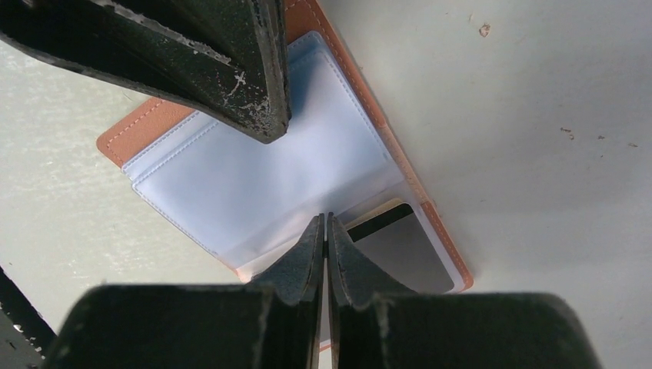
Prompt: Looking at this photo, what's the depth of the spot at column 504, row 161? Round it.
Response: approximately 0.14 m

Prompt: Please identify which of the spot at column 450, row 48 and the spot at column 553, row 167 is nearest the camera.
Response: the spot at column 450, row 48

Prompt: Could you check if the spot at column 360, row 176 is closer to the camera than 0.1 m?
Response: no

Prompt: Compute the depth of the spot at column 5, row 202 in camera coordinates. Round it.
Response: approximately 0.16 m

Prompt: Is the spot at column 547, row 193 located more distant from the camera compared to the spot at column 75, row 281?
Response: no

